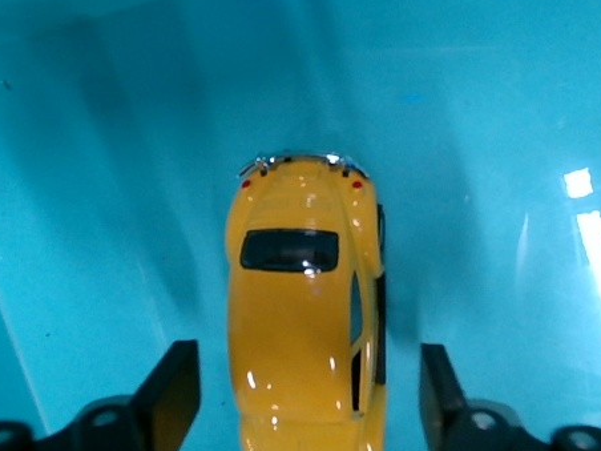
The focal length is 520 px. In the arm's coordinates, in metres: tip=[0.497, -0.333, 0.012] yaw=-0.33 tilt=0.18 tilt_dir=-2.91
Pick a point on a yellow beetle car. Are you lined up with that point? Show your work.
Yellow beetle car: pixel (306, 220)
Where the gripper would land: (312, 366)
Error right in the image ~ 0.003 m
Error up in the image ~ 0.053 m
Image right, in the arm's axes = (cos(yaw), sin(yaw)) = (cos(-0.33), sin(-0.33)) = (0.946, -0.324)
Image up, in the arm's axes = (-sin(yaw), cos(yaw)) = (0.324, 0.946)
Move = error right * image right + error up * image up = 0.003 * (0.946, -0.324) + 0.053 * (0.324, 0.946) = (0.020, 0.049) m
New position = tip + move = (0.497, -0.333) + (0.020, 0.049) = (0.517, -0.284) m
Distance to move = sqrt(0.020**2 + 0.049**2) = 0.053 m
Lined up (within 0.02 m)? 0.053 >= 0.02, so no
